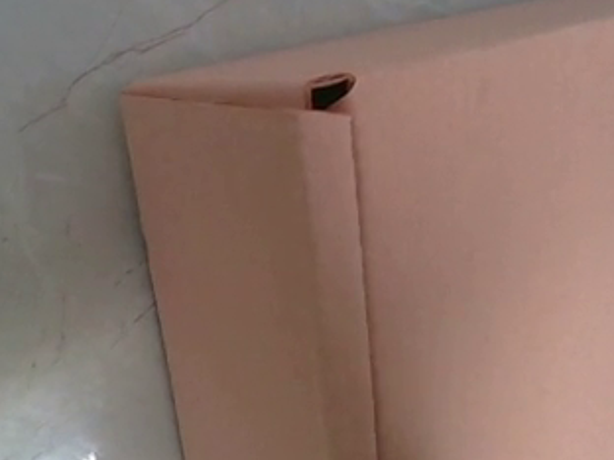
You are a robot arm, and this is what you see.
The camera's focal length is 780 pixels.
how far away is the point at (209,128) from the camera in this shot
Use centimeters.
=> 8.0
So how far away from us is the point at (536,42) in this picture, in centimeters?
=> 8.6
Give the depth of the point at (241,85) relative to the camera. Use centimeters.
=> 7.8
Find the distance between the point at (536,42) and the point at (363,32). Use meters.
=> 0.045
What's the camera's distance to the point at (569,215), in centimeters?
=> 9.6
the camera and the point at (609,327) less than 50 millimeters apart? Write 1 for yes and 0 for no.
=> 0
